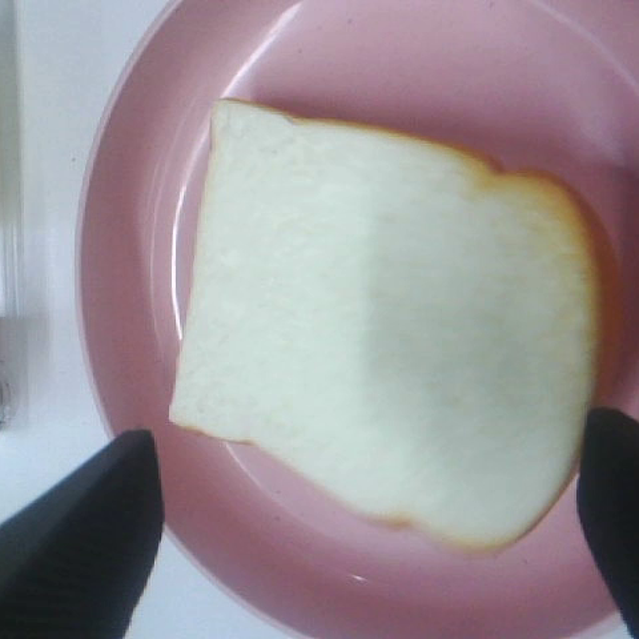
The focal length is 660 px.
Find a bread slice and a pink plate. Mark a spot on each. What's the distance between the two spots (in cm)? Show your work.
Bread slice: at (393, 322), depth ≈ 18.0 cm
Pink plate: at (613, 96), depth ≈ 16.3 cm
Offset in the image plane ≈ 7.7 cm
Depth offset = 18.0 − 16.3 = 1.7 cm
Total distance = √(offset in the image plane² + depth offset²) = √(7.7² + 1.7²) = 7.9 cm
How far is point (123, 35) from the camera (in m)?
0.25
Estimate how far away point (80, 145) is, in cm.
26.6
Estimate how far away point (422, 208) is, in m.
0.17
